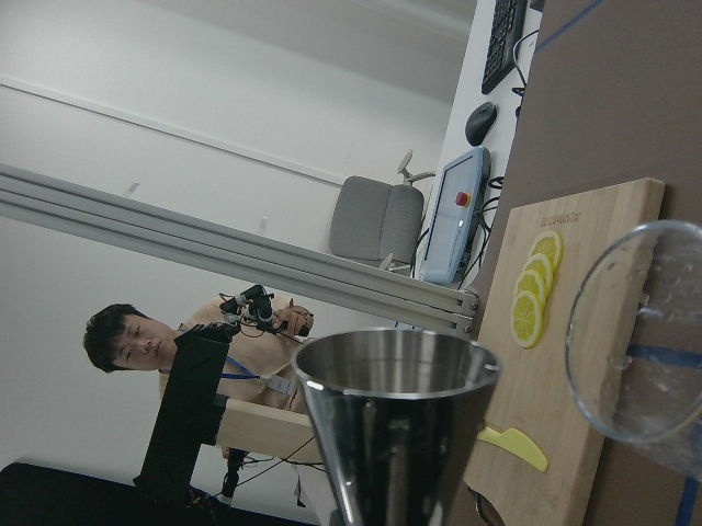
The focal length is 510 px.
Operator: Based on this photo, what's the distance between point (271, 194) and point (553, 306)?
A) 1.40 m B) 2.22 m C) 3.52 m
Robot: B
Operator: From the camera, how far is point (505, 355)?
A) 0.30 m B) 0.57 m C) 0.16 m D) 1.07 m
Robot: B
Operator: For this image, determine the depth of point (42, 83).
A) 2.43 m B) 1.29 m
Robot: A
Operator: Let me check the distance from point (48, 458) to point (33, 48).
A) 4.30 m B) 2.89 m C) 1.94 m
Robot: C
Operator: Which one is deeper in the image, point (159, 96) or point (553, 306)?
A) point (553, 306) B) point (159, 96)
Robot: B
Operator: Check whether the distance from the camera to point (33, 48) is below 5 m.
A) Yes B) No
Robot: A
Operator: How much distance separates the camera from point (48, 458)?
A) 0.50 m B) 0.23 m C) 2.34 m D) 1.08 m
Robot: C
